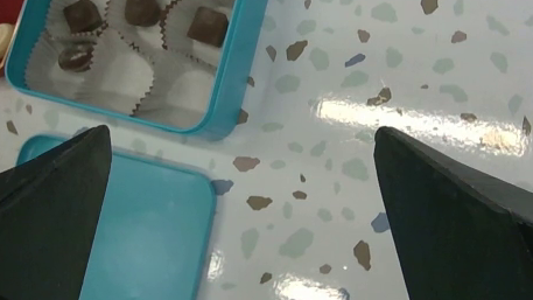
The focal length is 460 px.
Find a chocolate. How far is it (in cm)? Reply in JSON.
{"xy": [209, 23], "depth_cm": 36.7}
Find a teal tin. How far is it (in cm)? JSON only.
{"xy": [219, 119], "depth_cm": 32.9}
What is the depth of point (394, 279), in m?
0.31
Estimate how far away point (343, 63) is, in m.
0.35
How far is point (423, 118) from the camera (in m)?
0.32
